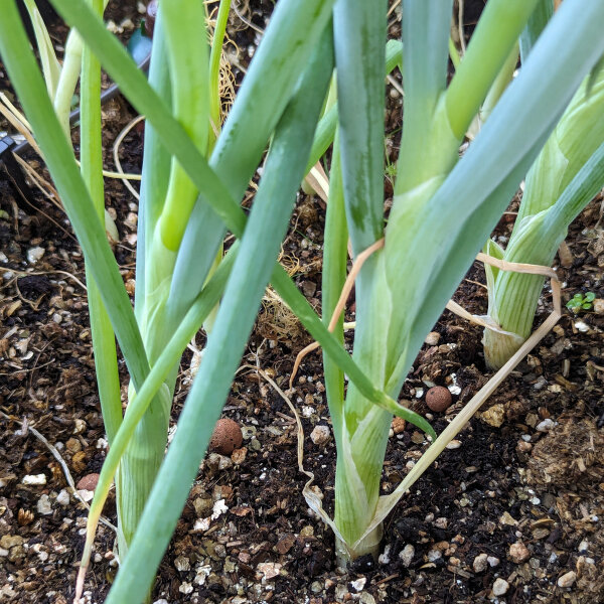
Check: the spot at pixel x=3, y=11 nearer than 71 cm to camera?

yes

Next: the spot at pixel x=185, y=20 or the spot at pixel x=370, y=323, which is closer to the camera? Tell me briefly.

The spot at pixel x=185, y=20, it seems.

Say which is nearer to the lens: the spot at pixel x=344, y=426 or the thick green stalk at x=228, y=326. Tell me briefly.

The thick green stalk at x=228, y=326 is nearer.

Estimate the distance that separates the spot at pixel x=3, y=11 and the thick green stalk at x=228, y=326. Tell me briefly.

12.9 cm

